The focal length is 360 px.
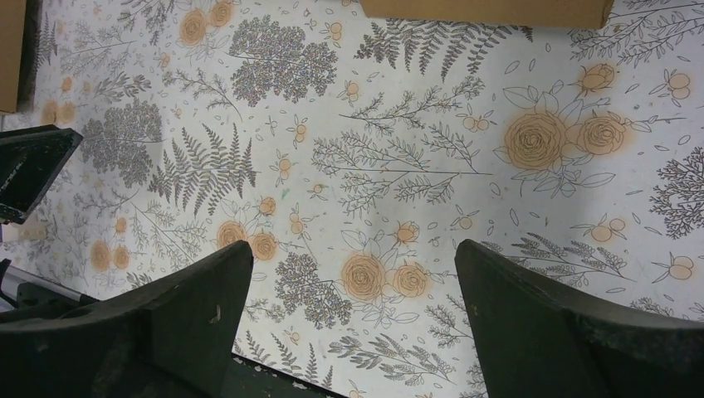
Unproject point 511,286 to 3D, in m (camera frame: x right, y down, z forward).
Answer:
(0.042, 0.022, 0.096)

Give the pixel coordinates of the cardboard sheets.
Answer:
(491, 10)

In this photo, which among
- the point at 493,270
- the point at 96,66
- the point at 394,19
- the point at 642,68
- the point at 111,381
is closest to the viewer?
the point at 111,381

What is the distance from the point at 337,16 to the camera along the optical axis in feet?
1.057

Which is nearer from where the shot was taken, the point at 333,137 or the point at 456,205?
the point at 456,205

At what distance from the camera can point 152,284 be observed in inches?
3.81

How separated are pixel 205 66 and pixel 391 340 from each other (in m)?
0.335

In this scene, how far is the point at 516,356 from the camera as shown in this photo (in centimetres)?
9.4

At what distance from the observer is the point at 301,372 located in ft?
1.093

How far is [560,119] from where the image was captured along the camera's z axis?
0.252 m

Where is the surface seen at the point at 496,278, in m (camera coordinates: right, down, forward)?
(0.042, 0.022, 0.106)

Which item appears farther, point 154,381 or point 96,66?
point 96,66

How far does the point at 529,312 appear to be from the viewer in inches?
3.41

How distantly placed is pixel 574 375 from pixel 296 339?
0.299 m

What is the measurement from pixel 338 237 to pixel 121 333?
25.4 cm

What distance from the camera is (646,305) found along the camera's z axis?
23.2 cm

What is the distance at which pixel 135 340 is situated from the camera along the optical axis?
72 mm

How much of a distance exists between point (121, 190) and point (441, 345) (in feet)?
1.335
